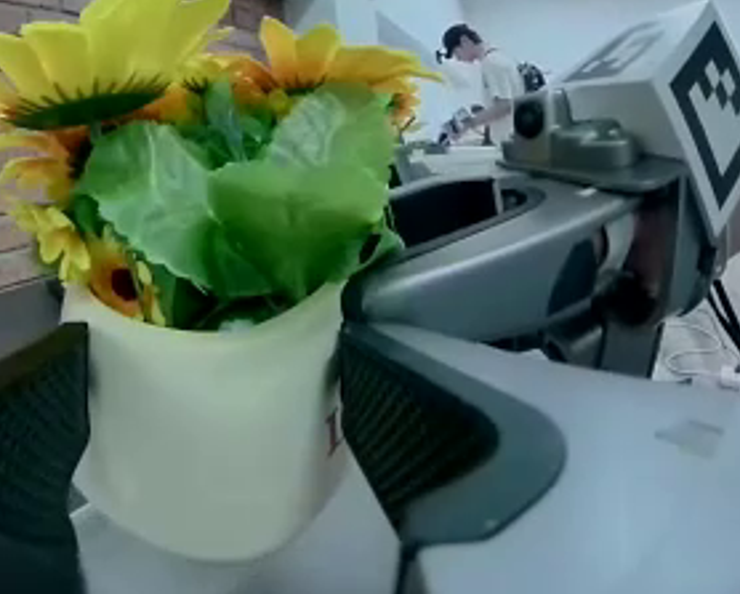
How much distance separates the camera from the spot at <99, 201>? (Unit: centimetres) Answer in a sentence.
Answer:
The spot at <99, 201> is at a depth of 7.3 cm.
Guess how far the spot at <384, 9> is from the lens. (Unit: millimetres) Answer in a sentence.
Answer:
Along the camera's viewing axis, the spot at <384, 9> is 1540 mm out.
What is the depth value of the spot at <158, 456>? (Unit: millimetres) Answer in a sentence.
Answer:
The spot at <158, 456> has a depth from the camera of 93 mm.
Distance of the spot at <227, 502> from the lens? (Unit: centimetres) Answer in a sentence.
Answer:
The distance between the lens and the spot at <227, 502> is 10.1 cm.
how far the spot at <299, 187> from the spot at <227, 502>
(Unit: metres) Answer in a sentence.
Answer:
The vector from the spot at <299, 187> to the spot at <227, 502> has a length of 0.080 m.
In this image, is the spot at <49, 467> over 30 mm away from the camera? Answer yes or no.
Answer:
Yes
